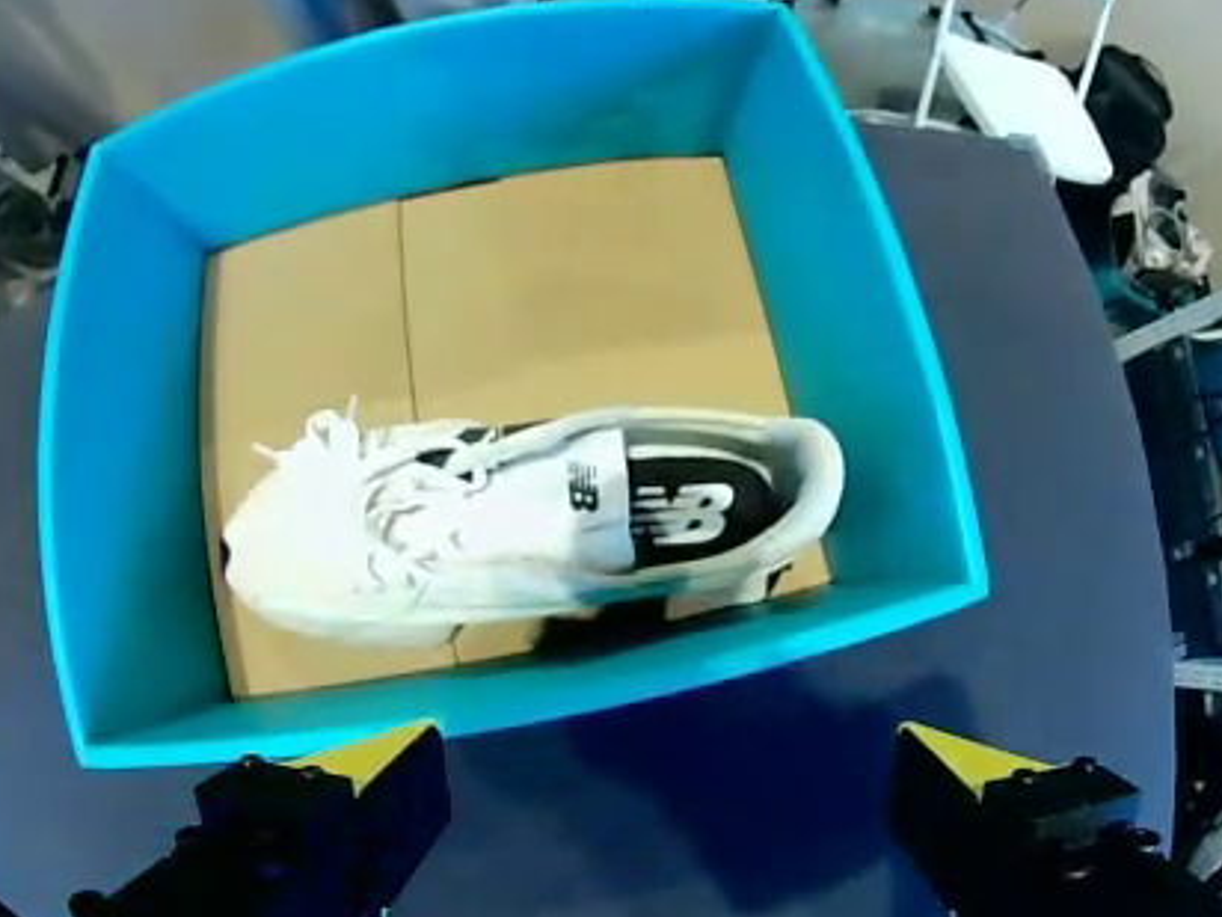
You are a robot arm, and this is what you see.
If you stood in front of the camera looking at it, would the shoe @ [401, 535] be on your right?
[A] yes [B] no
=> A
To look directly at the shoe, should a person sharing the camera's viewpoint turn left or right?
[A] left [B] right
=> A
